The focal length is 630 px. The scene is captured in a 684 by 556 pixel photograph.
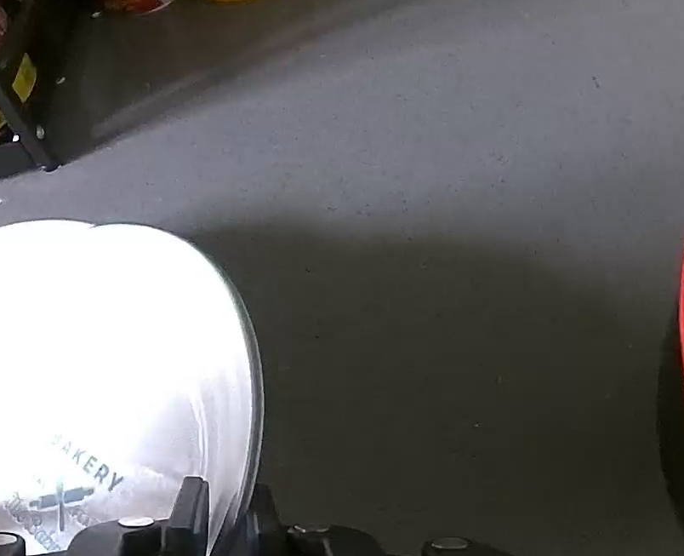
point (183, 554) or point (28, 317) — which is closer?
point (183, 554)

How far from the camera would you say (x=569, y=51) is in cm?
33.9

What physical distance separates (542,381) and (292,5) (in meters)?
0.29

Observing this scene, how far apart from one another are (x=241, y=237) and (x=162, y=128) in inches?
3.86

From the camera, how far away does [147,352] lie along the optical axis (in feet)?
0.62

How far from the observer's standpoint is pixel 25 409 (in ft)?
0.64

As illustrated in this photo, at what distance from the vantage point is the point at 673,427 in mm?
217

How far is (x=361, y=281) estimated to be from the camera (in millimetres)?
267

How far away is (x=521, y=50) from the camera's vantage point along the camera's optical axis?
342 mm

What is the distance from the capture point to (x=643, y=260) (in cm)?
25.8

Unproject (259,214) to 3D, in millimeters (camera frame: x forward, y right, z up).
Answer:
(292, -38, 29)

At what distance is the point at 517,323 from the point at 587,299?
34mm

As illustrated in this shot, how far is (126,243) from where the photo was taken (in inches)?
7.52

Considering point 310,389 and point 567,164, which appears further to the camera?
point 567,164

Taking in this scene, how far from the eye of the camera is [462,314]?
25.3 cm

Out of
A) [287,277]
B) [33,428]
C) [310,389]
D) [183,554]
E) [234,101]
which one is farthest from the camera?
[234,101]

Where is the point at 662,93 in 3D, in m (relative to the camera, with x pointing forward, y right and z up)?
(0.316, 0.185, 0.106)

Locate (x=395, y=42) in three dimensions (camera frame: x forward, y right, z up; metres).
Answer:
(0.355, 0.035, 0.139)

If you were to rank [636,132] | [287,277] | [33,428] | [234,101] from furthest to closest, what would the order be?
[234,101]
[636,132]
[287,277]
[33,428]

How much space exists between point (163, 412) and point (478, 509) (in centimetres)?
11.4

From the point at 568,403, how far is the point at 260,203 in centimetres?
16.4

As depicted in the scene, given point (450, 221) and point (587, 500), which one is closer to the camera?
point (587, 500)

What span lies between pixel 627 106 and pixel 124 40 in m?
0.32
